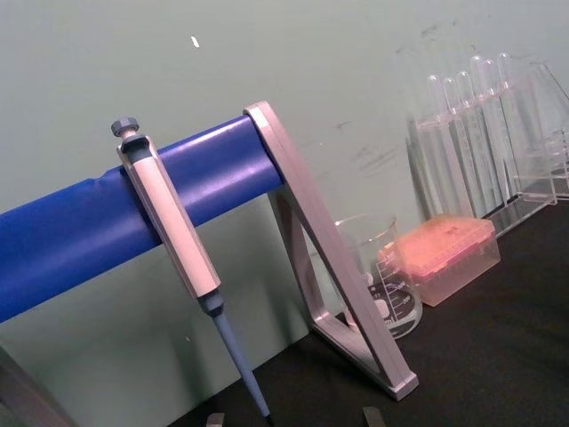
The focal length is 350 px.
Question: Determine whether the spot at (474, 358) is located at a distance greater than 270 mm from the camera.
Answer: yes

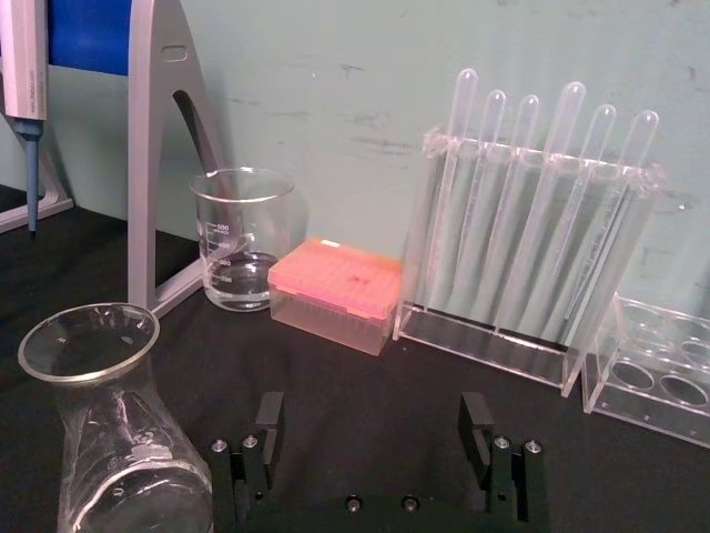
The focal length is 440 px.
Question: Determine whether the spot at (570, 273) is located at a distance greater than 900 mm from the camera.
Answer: no

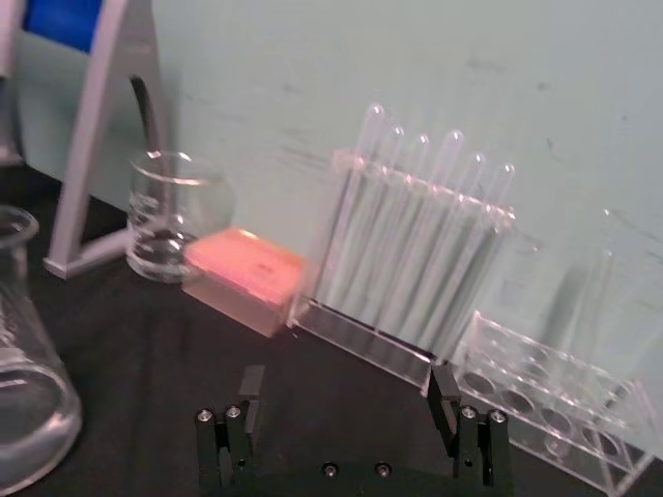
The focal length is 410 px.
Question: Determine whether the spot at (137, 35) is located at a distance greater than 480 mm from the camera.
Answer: no

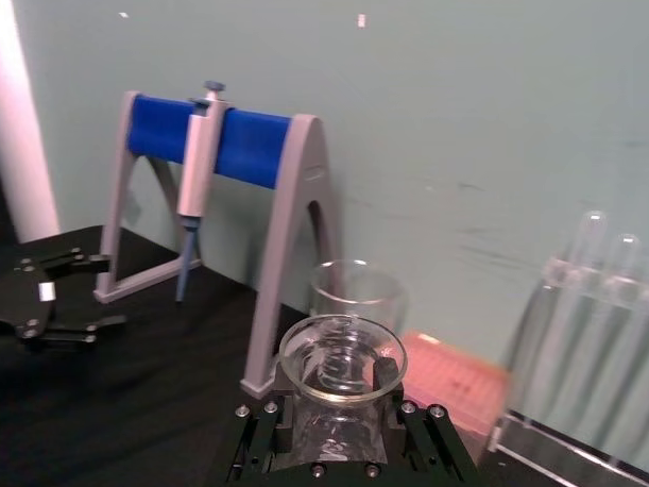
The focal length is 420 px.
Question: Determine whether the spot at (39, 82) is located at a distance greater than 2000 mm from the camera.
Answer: no

